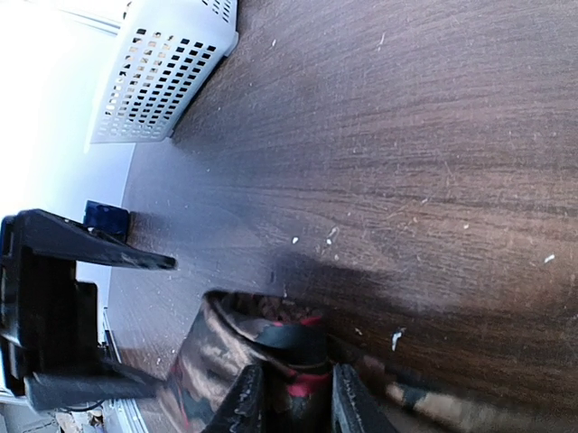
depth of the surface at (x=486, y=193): 7.9 centimetres
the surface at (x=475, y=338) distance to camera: 7.3 centimetres
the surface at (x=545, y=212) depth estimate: 6.4 centimetres
